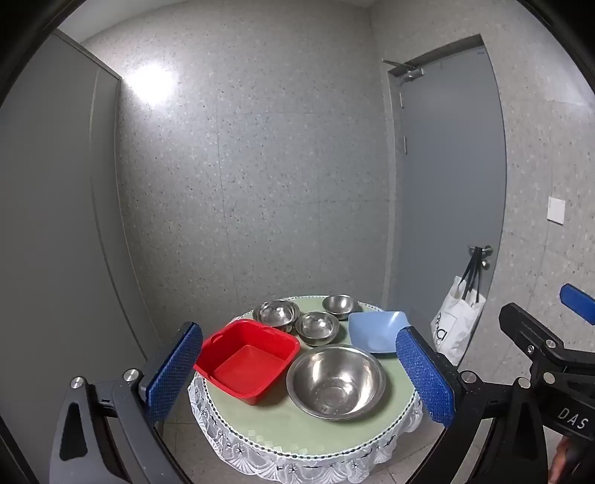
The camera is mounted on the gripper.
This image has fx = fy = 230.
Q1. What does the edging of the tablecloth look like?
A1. It has a white, lacy trim with a scalloped pattern.

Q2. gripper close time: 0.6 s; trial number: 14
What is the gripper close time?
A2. 0.6 s

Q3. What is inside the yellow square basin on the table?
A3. The square basin is red, and it looks empty.

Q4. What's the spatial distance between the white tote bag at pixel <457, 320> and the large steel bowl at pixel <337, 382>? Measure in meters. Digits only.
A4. 0.921

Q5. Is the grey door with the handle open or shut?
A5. Shut

